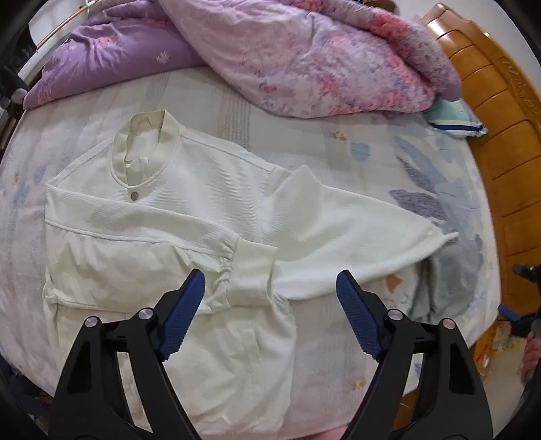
Going straight from point [378, 117] to the bed at pixel [338, 142] covers two hundred fifteen millimetres.
The photo places the bed at pixel [338, 142] at a depth of four hundred forty-two millimetres.
A straight line from the white jacket at pixel [189, 217] to point [242, 291] would be one hundred forty-six millimetres long.
Along the camera's viewing axis, the white jacket at pixel [189, 217] is three hundred twenty-two millimetres out.
